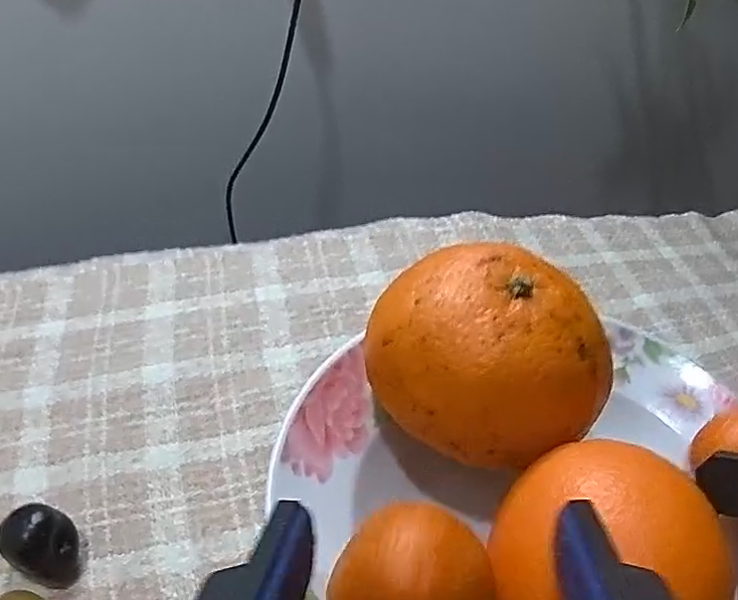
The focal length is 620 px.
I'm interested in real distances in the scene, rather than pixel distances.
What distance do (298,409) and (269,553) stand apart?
81 mm

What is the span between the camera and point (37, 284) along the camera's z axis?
259 millimetres

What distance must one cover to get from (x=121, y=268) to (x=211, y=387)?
0.088m

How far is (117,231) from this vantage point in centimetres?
43.7

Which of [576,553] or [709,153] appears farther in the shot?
[709,153]

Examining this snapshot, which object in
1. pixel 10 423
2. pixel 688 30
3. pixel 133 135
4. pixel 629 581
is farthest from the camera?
pixel 688 30

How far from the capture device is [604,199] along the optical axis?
0.556 meters

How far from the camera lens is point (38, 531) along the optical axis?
0.149 m

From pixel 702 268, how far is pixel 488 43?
0.223m

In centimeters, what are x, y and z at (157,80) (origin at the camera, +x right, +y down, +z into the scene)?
(-14.2, -14.6, 37.7)

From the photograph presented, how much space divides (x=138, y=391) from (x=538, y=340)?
5.79 inches

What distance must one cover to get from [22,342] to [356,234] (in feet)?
0.553

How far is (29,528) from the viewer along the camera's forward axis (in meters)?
0.149

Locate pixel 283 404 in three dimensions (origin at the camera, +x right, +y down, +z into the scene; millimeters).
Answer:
(-32, 38, 223)

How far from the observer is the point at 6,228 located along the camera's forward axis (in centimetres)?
40.3

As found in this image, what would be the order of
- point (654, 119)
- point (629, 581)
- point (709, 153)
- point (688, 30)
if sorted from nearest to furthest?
point (629, 581)
point (688, 30)
point (654, 119)
point (709, 153)

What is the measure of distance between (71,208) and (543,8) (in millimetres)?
373

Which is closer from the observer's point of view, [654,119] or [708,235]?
[708,235]

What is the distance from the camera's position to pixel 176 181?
0.428 meters

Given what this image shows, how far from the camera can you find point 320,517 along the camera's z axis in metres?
0.160

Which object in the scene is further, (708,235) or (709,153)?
(709,153)

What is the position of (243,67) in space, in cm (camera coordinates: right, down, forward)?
(-8.6, -15.6, 39.1)

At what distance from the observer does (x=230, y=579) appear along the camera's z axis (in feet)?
0.302
